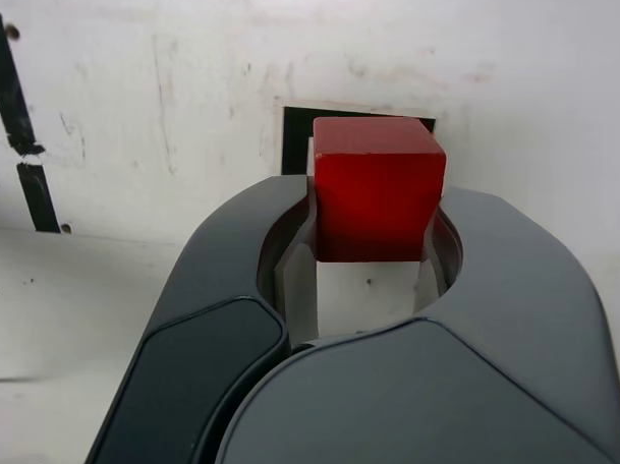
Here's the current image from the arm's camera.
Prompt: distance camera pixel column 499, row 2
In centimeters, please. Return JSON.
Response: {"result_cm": 21.7}

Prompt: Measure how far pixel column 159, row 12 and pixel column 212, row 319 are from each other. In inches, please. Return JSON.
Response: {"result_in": 8.8}

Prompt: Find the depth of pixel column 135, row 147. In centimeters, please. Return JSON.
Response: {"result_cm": 26.8}

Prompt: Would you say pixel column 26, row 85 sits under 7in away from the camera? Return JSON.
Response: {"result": false}

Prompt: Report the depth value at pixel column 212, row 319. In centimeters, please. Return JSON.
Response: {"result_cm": 7.4}

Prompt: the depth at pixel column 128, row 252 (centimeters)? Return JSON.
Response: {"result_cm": 30.8}

